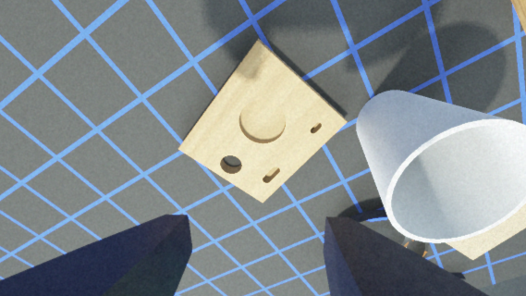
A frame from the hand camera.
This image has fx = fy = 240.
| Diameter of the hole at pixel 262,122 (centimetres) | 4.0 |
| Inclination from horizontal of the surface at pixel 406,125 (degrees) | 83 |
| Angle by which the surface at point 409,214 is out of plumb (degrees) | 7 |
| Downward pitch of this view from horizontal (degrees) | 63 |
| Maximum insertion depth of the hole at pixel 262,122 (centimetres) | 0.7 |
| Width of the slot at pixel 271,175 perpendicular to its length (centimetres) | 0.8 |
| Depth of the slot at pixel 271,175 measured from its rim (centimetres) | 1.1 |
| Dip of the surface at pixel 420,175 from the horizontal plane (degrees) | 83 |
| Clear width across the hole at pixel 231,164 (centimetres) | 2.1 |
